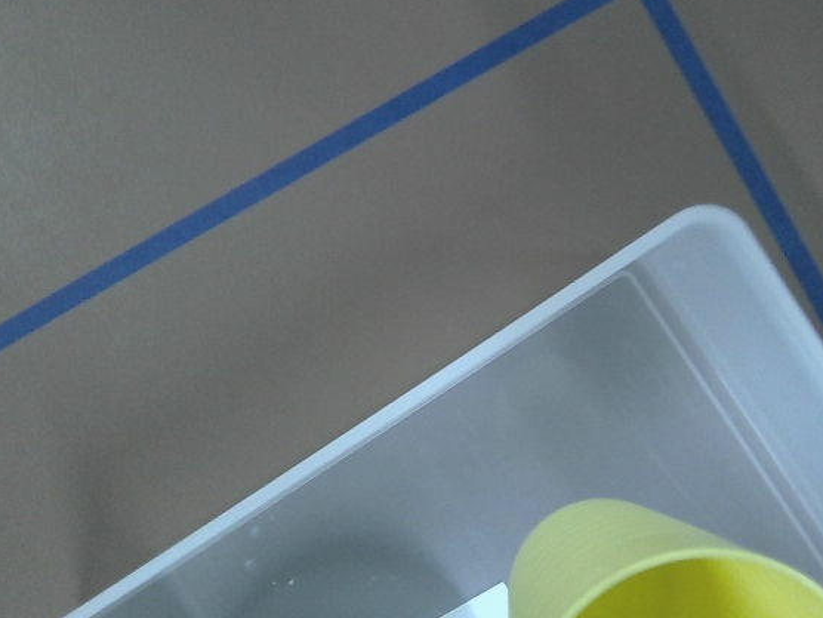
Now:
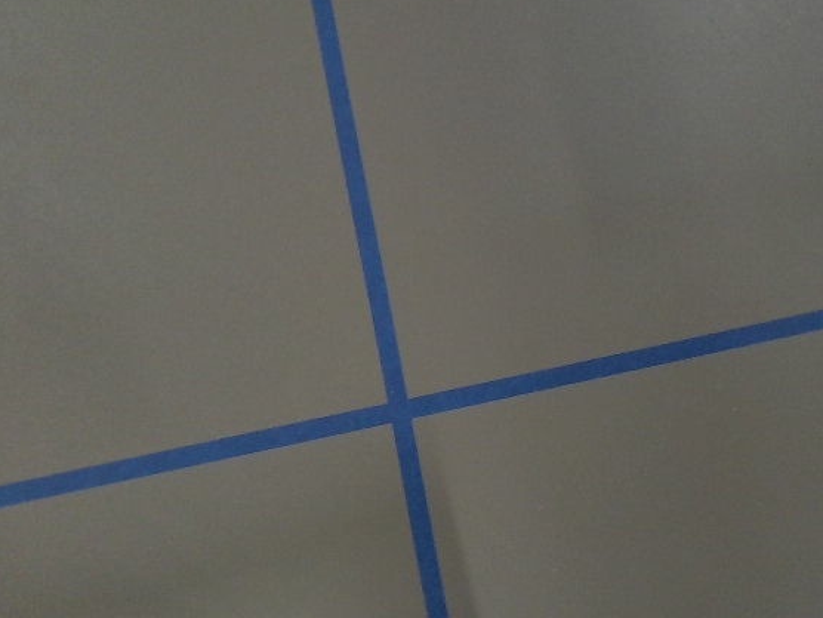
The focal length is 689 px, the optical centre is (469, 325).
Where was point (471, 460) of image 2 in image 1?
[737, 1]
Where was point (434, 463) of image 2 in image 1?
[697, 17]
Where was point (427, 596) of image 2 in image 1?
[732, 166]
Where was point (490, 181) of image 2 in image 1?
out of view
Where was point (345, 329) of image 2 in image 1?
out of view
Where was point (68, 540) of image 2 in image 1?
[335, 222]
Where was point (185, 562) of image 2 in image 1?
[462, 208]
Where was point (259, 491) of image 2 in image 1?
[515, 108]
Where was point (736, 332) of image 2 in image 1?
out of view
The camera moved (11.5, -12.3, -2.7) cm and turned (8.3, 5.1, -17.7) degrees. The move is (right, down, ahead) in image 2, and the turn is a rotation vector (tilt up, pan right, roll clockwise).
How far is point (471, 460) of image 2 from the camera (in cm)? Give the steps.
In image 1: (737, 1)
Lens distortion: small
With the camera's turn undone = (737, 1) rotated by (-8.3, -5.1, 17.7) degrees = (723, 201)
Shift in y = 201 − 460 = -259 px
Pixels from centre = 201 − 325 = -124 px
Depth = (focal length × move down − pixels from centre × move ahead) / shift = (689 × (-12.3) − (-124) × (-2.7)) / (-259) = (-8474.7 − 334.8) / (-259) = -8809.5 / (-259) = 34.0 cm
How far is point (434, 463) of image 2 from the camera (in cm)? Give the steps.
In image 1: (697, 17)
Lens distortion: small
With the camera's turn undone = (697, 17) rotated by (-8.3, -5.1, 17.7) degrees = (685, 203)
Shift in y = 203 − 463 = -260 px
Pixels from centre = 203 − 325 = -122 px
Depth = (focal length × move down − pixels from centre × move ahead) / shift = (689 × (-12.3) − (-122) × (-2.7)) / (-260) = (-8474.7 − 329.4) / (-260) = -8804.1 / (-260) = 33.9 cm
